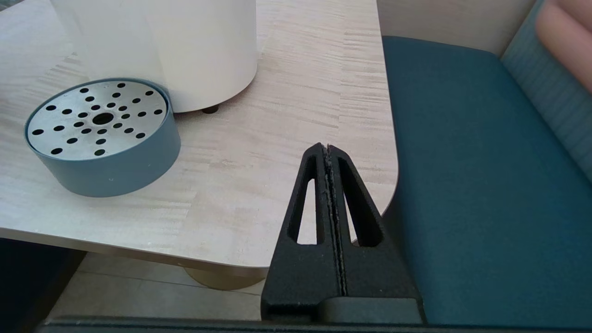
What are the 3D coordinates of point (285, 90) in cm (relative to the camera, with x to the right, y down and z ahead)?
(-1.5, -10.5, 41.0)

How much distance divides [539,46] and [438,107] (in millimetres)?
534

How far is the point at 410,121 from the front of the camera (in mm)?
859

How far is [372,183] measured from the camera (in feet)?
1.02

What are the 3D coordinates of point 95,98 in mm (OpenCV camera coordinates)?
(-197, -68, 292)

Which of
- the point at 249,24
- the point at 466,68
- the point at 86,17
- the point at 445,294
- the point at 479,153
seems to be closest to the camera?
the point at 86,17

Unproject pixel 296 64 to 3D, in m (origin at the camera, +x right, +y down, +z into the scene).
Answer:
(0.001, -0.157, 0.456)

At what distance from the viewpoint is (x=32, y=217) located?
0.851 ft

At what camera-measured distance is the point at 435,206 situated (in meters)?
0.66

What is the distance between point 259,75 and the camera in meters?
0.43

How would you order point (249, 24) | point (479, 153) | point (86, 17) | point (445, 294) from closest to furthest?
point (86, 17) → point (249, 24) → point (445, 294) → point (479, 153)

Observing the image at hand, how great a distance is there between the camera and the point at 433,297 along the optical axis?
52.5 cm

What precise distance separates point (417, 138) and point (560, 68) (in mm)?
608

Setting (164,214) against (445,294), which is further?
(445,294)

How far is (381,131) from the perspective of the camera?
0.37m

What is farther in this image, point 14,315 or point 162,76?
point 14,315

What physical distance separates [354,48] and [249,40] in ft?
0.74

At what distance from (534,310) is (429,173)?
328mm

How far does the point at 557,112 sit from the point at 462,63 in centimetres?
34.4

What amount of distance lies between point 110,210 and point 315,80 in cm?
30.4

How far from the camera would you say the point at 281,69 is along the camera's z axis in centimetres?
44.4

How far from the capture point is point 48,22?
1.693ft

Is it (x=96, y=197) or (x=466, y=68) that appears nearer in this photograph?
(x=96, y=197)
